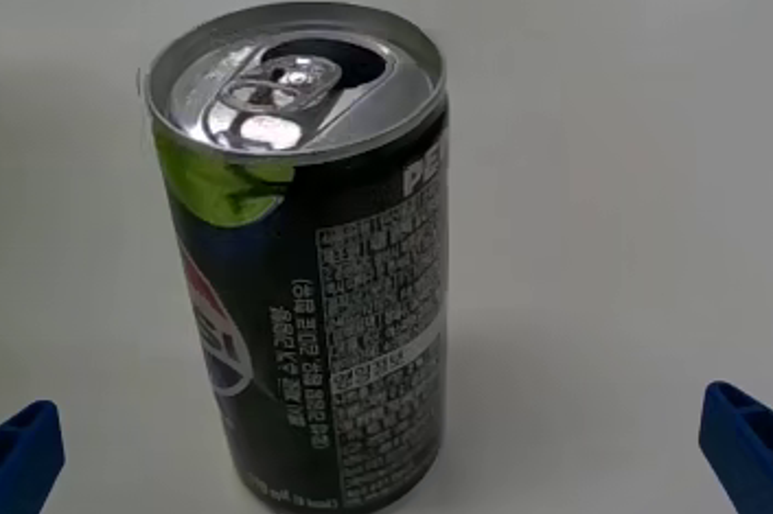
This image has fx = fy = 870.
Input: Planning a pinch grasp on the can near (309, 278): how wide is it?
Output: It's about 5.1 centimetres across.
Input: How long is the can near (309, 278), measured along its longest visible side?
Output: I'd put the can near (309, 278) at 11.5 centimetres.
